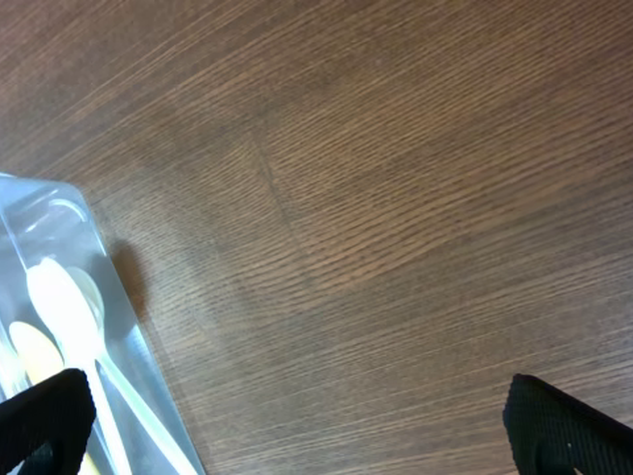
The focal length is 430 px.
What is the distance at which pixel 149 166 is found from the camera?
254mm

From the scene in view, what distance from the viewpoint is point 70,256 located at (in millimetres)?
270

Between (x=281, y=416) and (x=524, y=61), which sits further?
(x=281, y=416)

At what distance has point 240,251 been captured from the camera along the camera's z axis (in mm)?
245

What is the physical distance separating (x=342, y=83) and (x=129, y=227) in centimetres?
15.3

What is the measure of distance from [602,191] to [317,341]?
0.158 m

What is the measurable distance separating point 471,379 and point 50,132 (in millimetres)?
291

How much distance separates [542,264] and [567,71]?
0.296 ft

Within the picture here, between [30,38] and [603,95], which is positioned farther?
[30,38]

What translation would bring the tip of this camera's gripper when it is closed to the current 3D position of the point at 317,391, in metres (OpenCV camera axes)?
(0.004, 0.052, 0.148)

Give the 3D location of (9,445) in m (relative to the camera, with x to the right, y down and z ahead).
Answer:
(-0.050, 0.034, 0.067)

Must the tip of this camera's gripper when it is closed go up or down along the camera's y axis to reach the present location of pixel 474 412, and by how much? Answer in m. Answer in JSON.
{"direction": "down", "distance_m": 0.056}

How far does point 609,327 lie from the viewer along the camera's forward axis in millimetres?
206

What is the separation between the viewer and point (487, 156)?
0.694 feet

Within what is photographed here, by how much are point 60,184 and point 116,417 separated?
0.153 metres

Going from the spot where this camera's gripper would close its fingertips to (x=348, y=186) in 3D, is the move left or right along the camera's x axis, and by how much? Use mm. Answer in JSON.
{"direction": "right", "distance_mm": 21}

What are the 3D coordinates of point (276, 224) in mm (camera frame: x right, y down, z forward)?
(-23, -7, 239)

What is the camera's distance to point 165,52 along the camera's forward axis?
9.63 inches

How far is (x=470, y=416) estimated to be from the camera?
225mm

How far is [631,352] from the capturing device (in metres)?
0.206

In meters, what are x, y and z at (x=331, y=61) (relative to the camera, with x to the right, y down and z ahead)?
(0.008, -0.092, 0.224)

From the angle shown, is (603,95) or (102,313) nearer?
(603,95)

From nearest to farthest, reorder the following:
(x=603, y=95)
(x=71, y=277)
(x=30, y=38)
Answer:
(x=603, y=95)
(x=71, y=277)
(x=30, y=38)

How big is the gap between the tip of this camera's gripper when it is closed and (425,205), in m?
0.148

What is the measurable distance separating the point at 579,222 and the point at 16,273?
339 millimetres

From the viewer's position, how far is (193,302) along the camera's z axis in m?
0.255

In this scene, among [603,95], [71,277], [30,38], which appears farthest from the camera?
[30,38]
